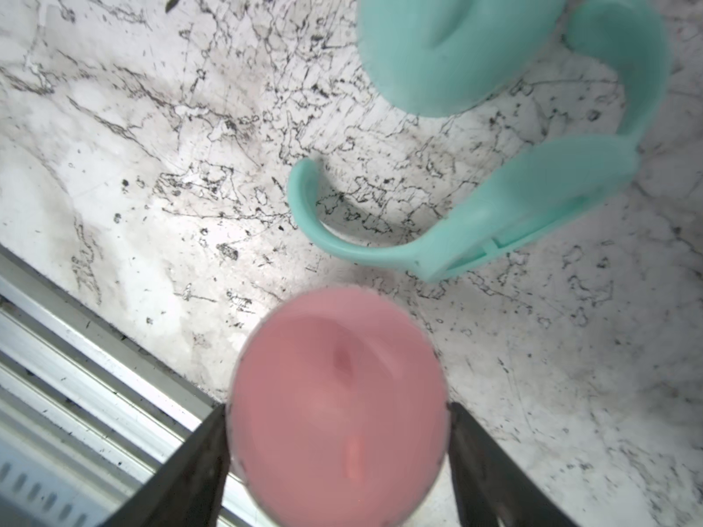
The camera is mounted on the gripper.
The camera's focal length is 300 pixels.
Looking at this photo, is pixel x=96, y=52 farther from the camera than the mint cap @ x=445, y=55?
yes
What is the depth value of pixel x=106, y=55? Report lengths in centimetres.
12.3 cm
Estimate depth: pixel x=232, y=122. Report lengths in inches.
5.1 in
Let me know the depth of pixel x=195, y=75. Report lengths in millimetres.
124 mm
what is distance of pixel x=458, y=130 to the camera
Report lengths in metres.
0.128 m
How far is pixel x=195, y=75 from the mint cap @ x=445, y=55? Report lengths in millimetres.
105 mm
